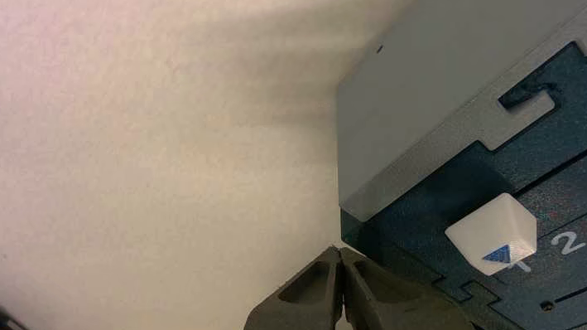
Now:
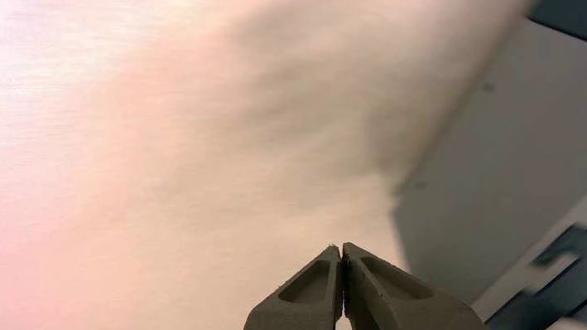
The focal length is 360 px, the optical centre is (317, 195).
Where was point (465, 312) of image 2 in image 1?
on the gripper
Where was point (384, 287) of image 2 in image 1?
on the gripper
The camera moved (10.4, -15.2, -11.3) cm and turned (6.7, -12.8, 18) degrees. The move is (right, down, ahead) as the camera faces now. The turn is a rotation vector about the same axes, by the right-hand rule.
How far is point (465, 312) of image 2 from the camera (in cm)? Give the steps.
Match in image 1: it moves with the camera, so can't triangulate
Depth ≈ 8.0 cm
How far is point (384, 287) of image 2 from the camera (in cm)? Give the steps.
Match in image 1: it moves with the camera, so can't triangulate
Depth ≈ 9.8 cm
